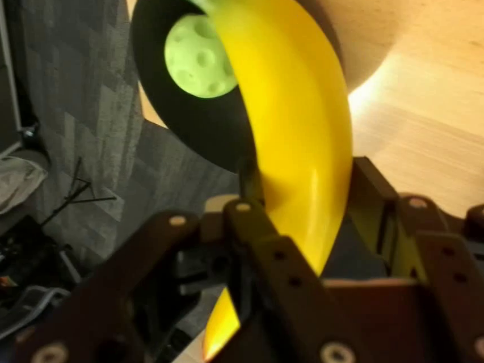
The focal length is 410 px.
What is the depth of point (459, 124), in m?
0.298
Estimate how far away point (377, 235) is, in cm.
13.7
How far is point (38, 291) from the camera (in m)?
3.486
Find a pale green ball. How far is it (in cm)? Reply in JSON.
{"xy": [198, 59], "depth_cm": 31.4}
